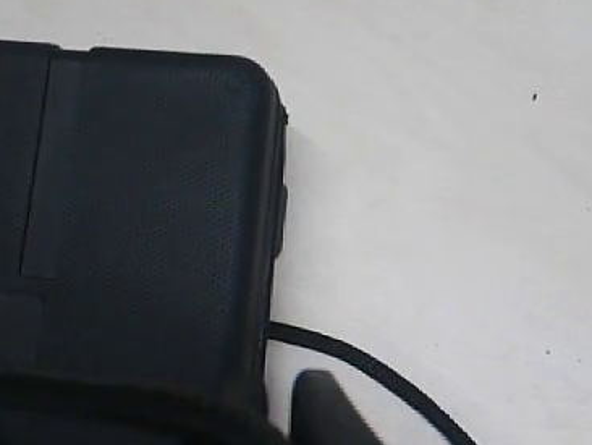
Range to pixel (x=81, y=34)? 34.0 cm
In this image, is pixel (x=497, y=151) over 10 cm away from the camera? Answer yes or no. yes
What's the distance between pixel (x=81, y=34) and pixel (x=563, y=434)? 25.2 cm
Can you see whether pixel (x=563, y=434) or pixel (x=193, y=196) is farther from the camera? pixel (x=563, y=434)
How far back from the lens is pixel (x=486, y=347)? 31.1 cm
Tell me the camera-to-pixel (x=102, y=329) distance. 22.9 cm
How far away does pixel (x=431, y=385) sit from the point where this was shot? 30.8 cm
